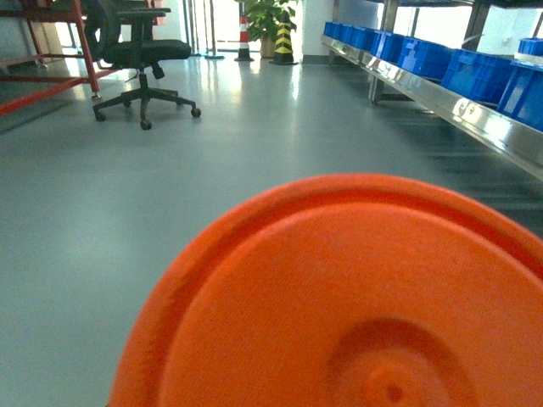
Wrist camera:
1. Which is farther away in this picture, point [140, 62] or point [289, 269]?
point [140, 62]
2. Compute the depth of point [439, 275] in camera coordinates.
98 millimeters
3. the depth at point [437, 214]?
105 millimeters
4. From the camera, how far is point [386, 303]?
95 millimeters
